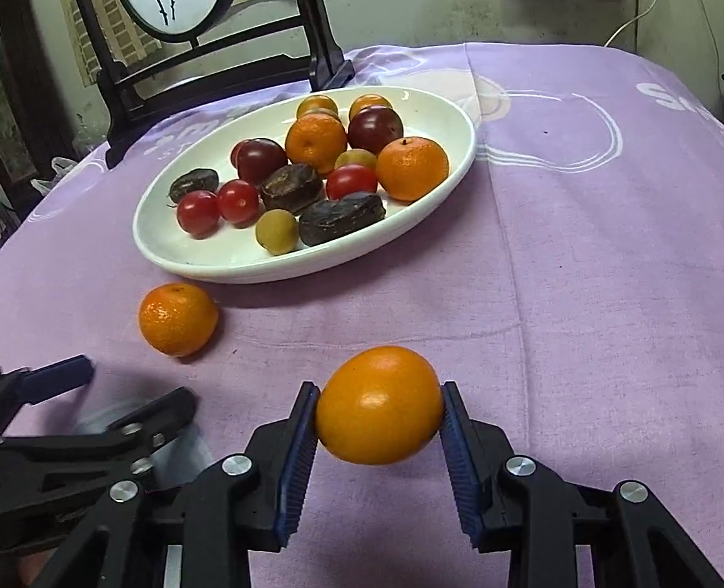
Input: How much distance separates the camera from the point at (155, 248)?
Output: 9.1 inches
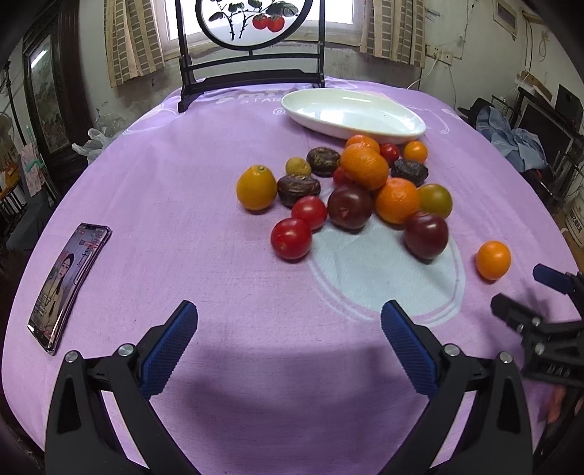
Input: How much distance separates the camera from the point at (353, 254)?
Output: 7.0 inches
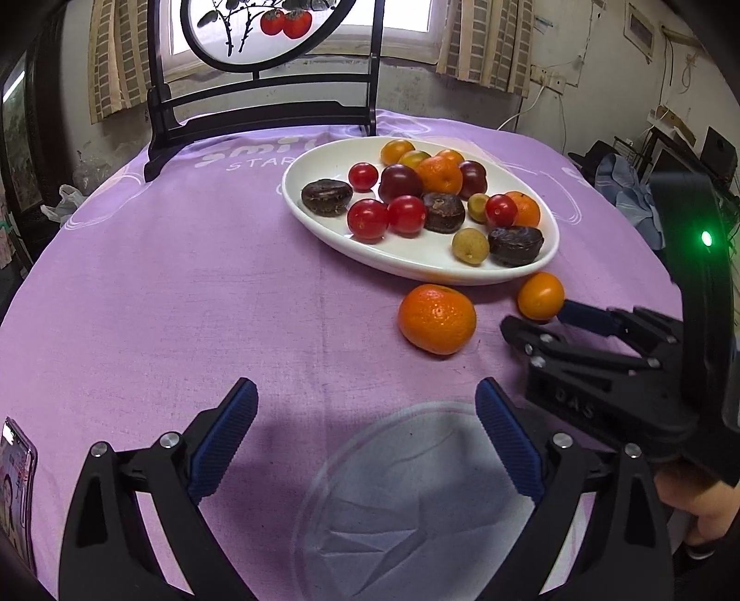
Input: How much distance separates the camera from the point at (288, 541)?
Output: 3.6 inches
